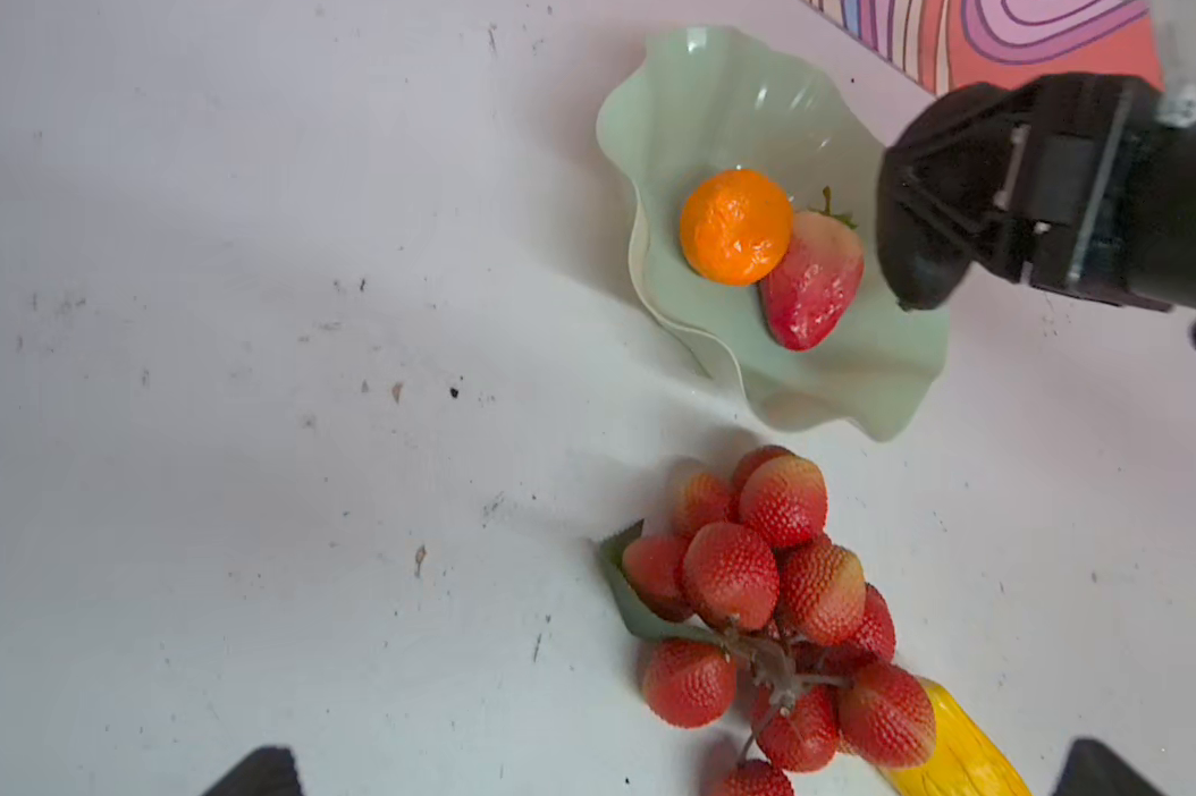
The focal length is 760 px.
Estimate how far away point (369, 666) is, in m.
0.266
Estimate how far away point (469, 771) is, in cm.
27.1
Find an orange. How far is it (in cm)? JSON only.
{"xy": [737, 225], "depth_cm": 39.8}
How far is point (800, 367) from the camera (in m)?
0.441
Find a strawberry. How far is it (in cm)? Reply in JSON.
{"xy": [809, 281], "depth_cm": 41.8}
